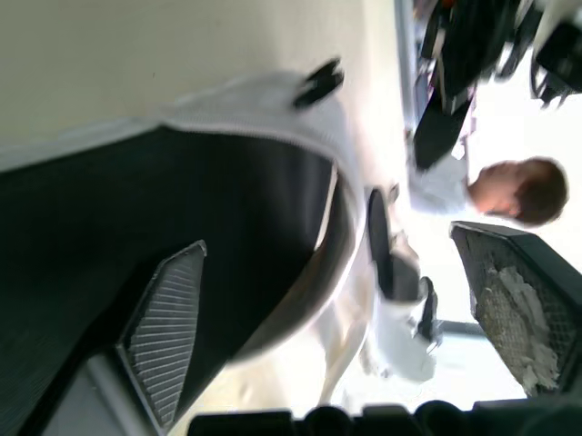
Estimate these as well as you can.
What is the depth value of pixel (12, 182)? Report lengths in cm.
8.5
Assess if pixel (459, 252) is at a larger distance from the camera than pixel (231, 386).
No.
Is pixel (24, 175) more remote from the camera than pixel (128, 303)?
Yes.
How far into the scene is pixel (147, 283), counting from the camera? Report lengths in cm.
7.2
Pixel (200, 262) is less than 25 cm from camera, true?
Yes.
